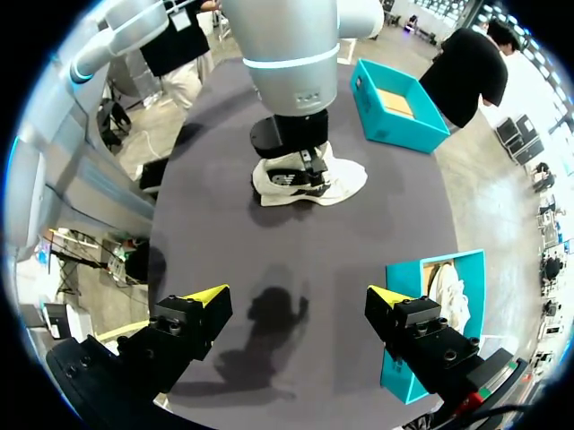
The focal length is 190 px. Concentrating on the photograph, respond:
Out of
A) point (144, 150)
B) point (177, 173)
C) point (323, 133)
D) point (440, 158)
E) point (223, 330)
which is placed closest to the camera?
point (323, 133)

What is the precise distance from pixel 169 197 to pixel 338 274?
0.503 meters

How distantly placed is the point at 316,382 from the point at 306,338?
0.142 metres

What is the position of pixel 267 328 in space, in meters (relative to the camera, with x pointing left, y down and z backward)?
(0.074, 0.252, -0.384)

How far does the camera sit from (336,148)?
0.539 metres

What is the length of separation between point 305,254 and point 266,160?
9.24 inches

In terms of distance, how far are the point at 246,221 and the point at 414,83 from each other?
92.1 centimetres

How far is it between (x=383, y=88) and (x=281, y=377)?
1.148 metres

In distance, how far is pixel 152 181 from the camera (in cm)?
87.9

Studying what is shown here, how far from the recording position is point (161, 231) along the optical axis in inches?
16.37

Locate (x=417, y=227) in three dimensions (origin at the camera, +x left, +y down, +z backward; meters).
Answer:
(-0.359, 0.024, -0.495)

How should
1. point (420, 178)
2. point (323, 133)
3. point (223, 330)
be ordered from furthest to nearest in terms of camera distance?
point (420, 178), point (223, 330), point (323, 133)

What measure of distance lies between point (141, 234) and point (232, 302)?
0.710m

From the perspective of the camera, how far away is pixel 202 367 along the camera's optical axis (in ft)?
1.074

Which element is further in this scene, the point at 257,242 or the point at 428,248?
the point at 428,248

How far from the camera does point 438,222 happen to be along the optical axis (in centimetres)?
51.1

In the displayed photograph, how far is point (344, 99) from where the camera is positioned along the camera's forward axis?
61.7 centimetres

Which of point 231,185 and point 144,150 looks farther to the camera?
point 144,150

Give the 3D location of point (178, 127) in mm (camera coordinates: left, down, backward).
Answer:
(1152, -886, -1378)

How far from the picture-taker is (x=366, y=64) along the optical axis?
550 mm

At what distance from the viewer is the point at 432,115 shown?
1.719 ft

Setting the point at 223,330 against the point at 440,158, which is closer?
the point at 223,330

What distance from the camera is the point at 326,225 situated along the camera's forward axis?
1.536ft
